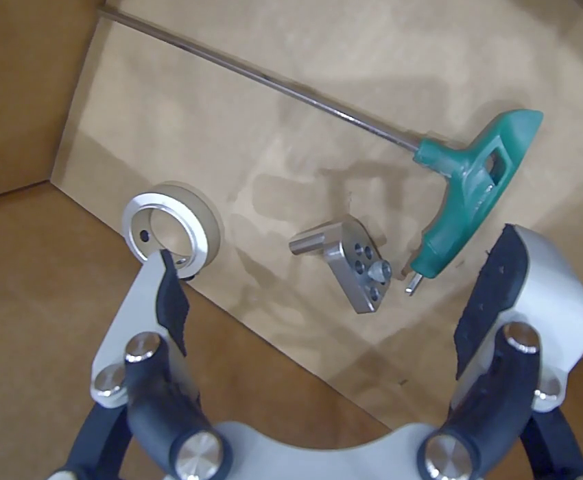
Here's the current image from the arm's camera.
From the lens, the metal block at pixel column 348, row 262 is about 5.7 inches away.
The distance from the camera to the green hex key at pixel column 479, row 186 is 4.6 inches.
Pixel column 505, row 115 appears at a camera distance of 4.2 inches.
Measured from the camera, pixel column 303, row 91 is 5.3 inches away.
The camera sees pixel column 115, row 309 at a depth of 6.8 inches.
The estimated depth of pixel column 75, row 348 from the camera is 6.0 inches.
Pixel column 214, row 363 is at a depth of 7.0 inches.
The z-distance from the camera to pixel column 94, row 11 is 5.8 inches.
